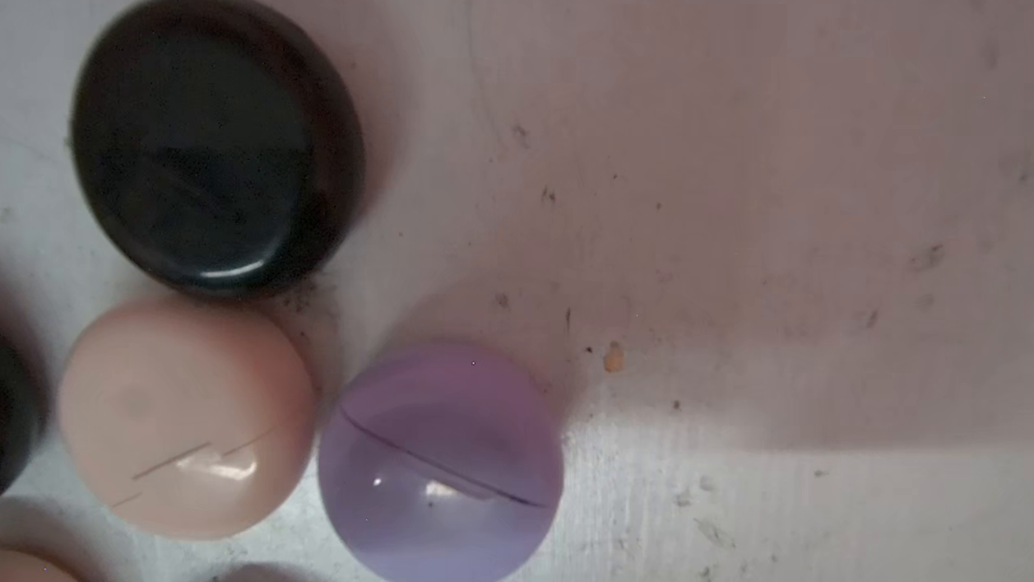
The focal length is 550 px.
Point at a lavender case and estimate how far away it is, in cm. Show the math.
Pixel: (440, 464)
Edge pixels: (319, 475), (562, 459)
Span in the image = √((562 - 319)² + (475 - 459)²) = 244 px
Real span ≈ 4.7 cm
Depth = focal length · real span / span in the image = 550 · 4.7 / 244 = 10.6 cm
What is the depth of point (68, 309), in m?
0.120
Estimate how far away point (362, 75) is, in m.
0.104
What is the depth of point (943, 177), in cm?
10.4
